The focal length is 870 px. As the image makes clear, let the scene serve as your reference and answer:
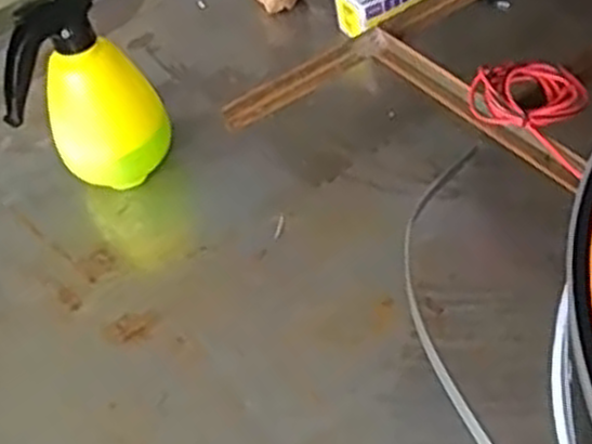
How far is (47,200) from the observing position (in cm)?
114.6

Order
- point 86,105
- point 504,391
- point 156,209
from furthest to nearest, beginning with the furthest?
point 156,209 → point 86,105 → point 504,391

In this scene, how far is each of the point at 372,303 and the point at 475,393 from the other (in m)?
0.149

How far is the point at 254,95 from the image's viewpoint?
108.8 cm

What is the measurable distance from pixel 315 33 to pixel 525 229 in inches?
21.20

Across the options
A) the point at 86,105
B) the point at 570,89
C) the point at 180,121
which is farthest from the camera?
the point at 180,121

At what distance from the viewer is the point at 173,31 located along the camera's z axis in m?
1.410

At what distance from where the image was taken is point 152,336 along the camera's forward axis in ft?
3.206

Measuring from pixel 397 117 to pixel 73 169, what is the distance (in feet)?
1.390

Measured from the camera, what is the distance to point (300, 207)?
1.068 meters

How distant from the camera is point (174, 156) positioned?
1.169 metres

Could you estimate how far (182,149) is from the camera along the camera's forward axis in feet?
3.861

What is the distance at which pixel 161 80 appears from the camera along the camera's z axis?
1.300m

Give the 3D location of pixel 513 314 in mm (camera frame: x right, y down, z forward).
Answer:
(229, 98, 907)

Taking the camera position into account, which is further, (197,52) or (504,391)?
(197,52)

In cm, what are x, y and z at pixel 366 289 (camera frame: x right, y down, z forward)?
(7.7, 7.4, 95.0)

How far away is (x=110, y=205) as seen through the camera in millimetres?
1133

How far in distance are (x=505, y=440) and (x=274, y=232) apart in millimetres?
372

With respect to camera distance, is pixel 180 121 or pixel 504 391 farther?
pixel 180 121

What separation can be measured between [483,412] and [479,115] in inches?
13.69

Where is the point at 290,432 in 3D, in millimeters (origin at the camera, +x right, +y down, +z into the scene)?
(-5, 206, 862)

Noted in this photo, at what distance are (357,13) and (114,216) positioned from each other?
1.464ft

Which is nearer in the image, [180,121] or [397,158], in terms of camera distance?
[397,158]
